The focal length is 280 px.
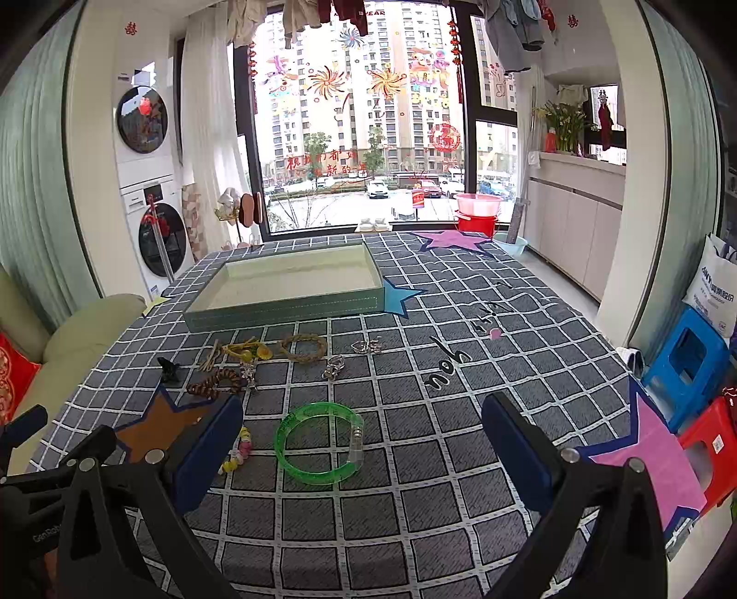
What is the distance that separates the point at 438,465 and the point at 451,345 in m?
0.150

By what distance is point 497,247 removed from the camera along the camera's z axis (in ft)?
1.948

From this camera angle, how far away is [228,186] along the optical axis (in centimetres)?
189.2

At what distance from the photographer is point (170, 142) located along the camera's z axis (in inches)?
54.97

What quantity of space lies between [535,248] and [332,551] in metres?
2.351

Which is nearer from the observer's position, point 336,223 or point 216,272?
point 216,272

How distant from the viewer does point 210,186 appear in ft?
5.891

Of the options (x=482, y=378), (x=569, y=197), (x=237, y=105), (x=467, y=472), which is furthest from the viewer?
(x=237, y=105)

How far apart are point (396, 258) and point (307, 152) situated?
1.890 metres

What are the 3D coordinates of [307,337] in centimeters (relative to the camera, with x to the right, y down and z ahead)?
(-6.3, 2.7, 33.0)

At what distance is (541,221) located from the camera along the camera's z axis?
5.707 feet

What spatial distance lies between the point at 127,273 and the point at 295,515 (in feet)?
4.208

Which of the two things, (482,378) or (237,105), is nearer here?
(482,378)

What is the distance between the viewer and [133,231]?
3.857 ft

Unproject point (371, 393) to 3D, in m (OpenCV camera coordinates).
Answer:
(0.010, 0.073, 0.256)

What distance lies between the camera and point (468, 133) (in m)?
1.788

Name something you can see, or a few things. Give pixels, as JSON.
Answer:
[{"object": "green bangle", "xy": [319, 441]}]

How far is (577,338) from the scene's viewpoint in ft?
0.935
